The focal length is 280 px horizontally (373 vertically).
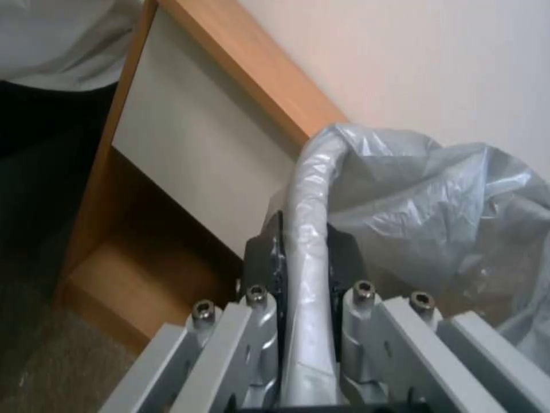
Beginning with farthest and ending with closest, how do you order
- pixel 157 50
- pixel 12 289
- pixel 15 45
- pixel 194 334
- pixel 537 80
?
pixel 537 80 → pixel 12 289 → pixel 157 50 → pixel 15 45 → pixel 194 334

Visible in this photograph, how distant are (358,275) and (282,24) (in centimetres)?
56.1

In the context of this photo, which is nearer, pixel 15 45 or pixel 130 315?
pixel 15 45

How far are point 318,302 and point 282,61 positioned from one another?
0.442 m

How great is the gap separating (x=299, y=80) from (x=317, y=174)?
387mm

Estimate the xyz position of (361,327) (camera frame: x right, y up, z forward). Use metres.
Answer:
(0.029, -0.030, 0.094)

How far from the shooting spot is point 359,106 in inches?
24.47

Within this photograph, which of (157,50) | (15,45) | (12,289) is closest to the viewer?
(15,45)

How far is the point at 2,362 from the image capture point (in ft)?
1.266

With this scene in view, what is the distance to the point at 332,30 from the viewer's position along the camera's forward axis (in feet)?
1.882

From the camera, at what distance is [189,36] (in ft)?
0.957

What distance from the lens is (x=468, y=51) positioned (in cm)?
56.0

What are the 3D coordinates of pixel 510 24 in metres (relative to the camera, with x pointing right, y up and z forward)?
(0.450, 0.268, 0.532)

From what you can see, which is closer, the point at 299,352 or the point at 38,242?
the point at 299,352

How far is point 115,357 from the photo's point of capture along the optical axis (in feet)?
1.569

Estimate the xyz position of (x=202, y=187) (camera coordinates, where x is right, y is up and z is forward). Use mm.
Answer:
(-95, 21, 358)

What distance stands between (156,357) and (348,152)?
0.399 feet

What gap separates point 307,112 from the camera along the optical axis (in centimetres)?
36.7

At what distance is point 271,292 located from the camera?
0.104 m

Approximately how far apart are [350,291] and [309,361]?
0.024m

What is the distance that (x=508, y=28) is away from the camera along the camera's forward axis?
0.535 meters

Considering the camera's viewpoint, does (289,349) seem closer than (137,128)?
Yes

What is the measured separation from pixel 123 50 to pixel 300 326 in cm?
40.8
